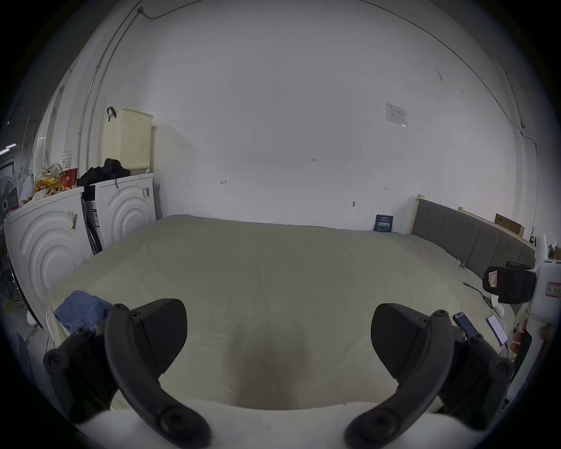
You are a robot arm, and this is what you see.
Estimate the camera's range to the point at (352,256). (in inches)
It's 28.8 inches away.

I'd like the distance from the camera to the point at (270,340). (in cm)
The depth is 32.1 centimeters.

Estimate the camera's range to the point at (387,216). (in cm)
It's roughly 117.6 centimeters from the lens.

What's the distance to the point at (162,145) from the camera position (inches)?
41.5 inches, roughly.

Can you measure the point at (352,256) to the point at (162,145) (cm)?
159.9 centimeters or so.

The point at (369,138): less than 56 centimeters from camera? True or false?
False

